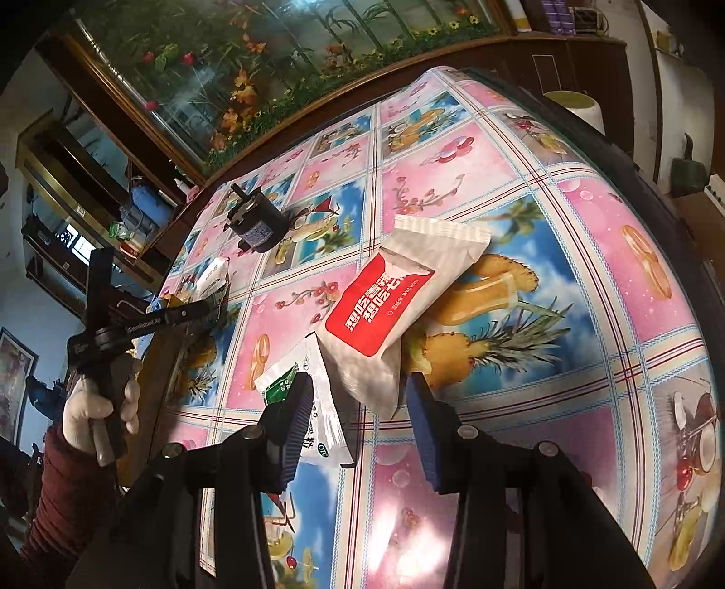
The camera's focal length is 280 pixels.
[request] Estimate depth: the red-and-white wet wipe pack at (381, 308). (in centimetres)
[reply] 14.7 cm
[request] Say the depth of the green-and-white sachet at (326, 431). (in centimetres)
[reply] 14.5 cm
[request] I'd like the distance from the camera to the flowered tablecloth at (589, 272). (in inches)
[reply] 4.4 in
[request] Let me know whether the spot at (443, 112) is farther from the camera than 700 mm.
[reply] no
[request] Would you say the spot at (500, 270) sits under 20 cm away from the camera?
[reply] yes
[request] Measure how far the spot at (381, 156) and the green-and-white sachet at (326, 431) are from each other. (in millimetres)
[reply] 318 mm
